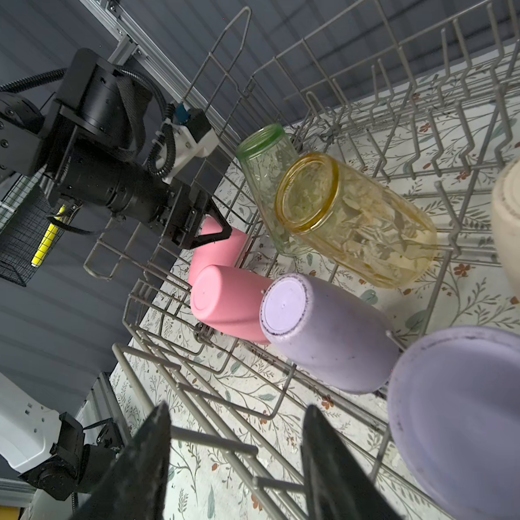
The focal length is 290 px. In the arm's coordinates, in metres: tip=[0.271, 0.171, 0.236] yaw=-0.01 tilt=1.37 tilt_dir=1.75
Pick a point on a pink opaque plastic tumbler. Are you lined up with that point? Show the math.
Pink opaque plastic tumbler: at (226, 295)
Going straight down, the gripper lands at: (447, 513)
Offset right in the picture ≈ -0.097 m
Offset up in the picture ≈ 0.162 m
Picture right, in the arm's axes = (cos(yaw), sin(yaw)) = (cos(-0.01), sin(-0.01)) = (1.000, -0.010)
Picture up, in the arm's axes = (-sin(yaw), cos(yaw)) = (0.010, 1.000)
Move = offset right × picture right + offset up × picture up = -0.097 × (1.000, -0.010) + 0.162 × (0.010, 1.000) = (-0.095, 0.163) m
New position = tip + move = (0.271, 0.171) + (-0.095, 0.163) = (0.176, 0.334) m
Length of the move = √((-0.095)² + 0.163²) = 0.189 m
Lined up (within 0.02 m)? 0.189 ≥ 0.02, so no
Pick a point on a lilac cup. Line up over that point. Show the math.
Lilac cup: at (318, 322)
Going straight down, the gripper lands at: (447, 513)
Offset right in the picture ≈ -0.001 m
Offset up in the picture ≈ 0.080 m
Picture right, in the arm's axes = (cos(yaw), sin(yaw)) = (cos(-0.01), sin(-0.01)) = (1.000, -0.010)
Picture up, in the arm's axes = (-sin(yaw), cos(yaw)) = (0.010, 1.000)
Move = offset right × picture right + offset up × picture up = -0.001 × (1.000, -0.010) + 0.080 × (0.010, 1.000) = (0.000, 0.080) m
New position = tip + move = (0.271, 0.171) + (0.000, 0.080) = (0.271, 0.251) m
Length of the move = √(0.000² + 0.080²) = 0.080 m
Lined up to begin with (within 0.02 m)? 0.080 ≥ 0.02, so no
